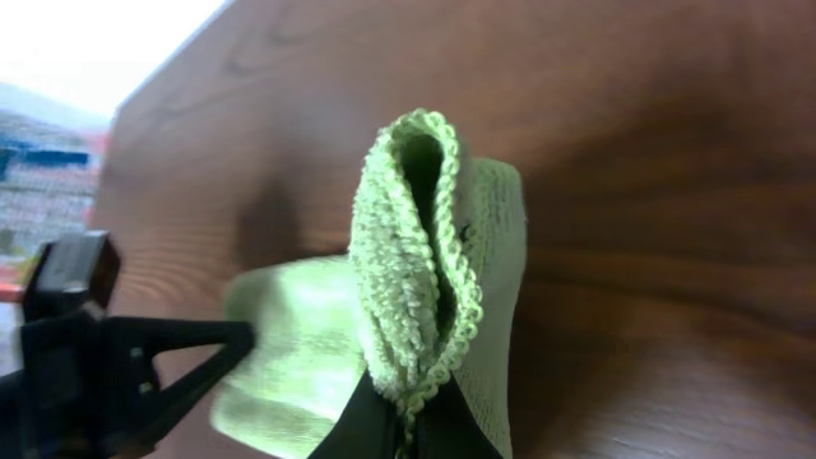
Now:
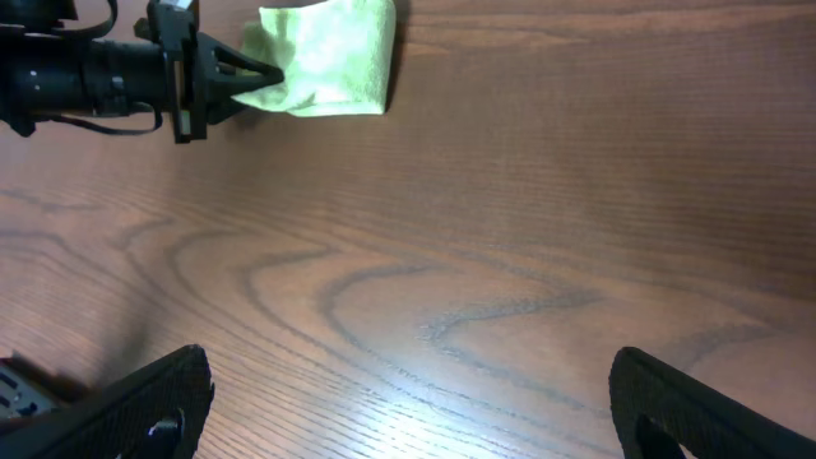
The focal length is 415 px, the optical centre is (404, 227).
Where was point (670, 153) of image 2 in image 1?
out of view
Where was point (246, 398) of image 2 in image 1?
out of view
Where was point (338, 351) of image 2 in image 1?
out of view
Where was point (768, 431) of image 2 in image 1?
on the gripper
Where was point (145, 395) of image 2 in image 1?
on the gripper
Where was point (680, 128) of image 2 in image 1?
out of view
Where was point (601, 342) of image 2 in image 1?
out of view
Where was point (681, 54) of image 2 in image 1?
out of view
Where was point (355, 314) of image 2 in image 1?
out of view
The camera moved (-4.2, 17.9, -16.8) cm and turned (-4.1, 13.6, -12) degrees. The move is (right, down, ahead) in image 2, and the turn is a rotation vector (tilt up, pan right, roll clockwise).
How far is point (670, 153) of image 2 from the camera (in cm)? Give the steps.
Match in image 1: out of view, so can't triangulate
Depth ~ 25.0 cm
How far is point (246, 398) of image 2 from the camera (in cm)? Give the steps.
Match in image 1: out of view, so can't triangulate
Depth ~ 34.0 cm
